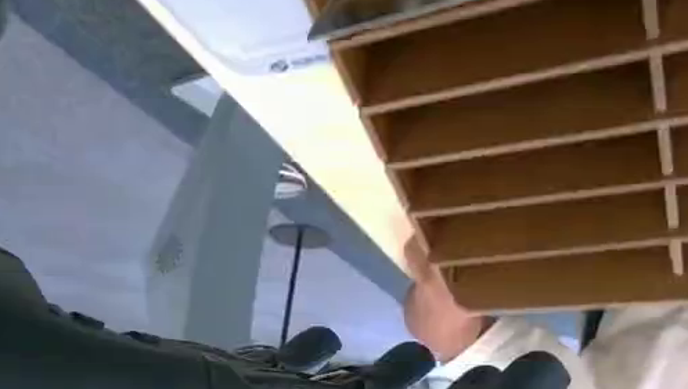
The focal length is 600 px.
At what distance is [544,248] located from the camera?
24.6cm

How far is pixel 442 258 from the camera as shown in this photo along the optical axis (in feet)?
0.872

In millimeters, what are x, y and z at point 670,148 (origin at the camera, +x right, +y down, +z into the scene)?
(113, -16, 200)

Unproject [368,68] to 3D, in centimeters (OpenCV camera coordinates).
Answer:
(1.0, -4.7, 23.0)

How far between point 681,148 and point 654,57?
0.159 feet

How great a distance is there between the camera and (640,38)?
7.20 inches

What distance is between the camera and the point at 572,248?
0.241 m

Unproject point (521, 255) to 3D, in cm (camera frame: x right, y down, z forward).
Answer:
(7.6, 2.6, 25.0)

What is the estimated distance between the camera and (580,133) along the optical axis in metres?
0.206

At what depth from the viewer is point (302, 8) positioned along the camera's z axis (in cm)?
27.5

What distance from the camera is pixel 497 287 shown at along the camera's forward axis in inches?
10.70

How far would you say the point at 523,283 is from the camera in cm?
26.8

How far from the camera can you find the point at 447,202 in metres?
0.247

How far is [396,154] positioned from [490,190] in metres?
0.041
